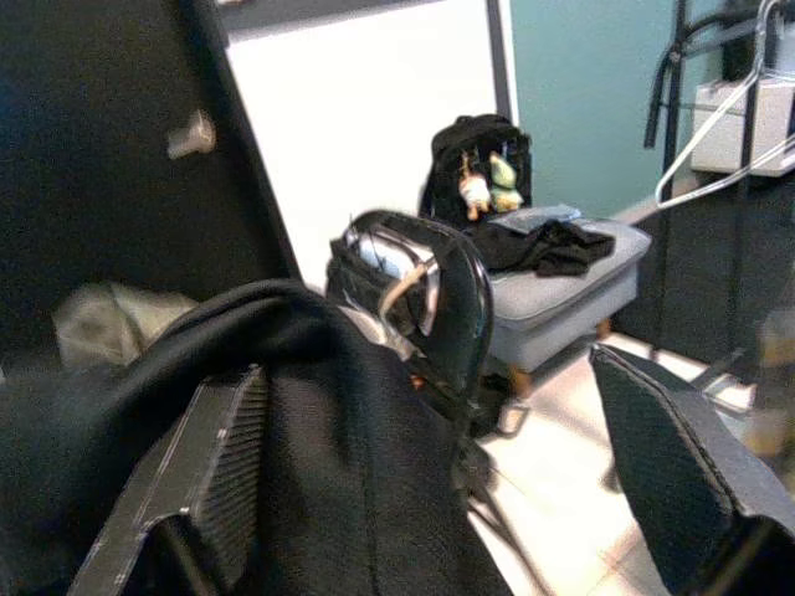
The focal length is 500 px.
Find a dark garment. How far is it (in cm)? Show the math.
Pixel: (559, 248)
Endpoints: (540, 228), (541, 276)
Size in pixels = √((541 − 540)² + (276 − 228)²) = 48 px
Physical size ≈ 11.1 cm
Depth = focal length × physical size / size in pixels = 500 × 11.1 / 48 = 115.6 cm
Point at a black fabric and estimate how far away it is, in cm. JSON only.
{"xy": [360, 518], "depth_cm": 8.6}
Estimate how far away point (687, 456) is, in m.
0.08
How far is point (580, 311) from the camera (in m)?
1.23
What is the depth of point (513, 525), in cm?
99.1
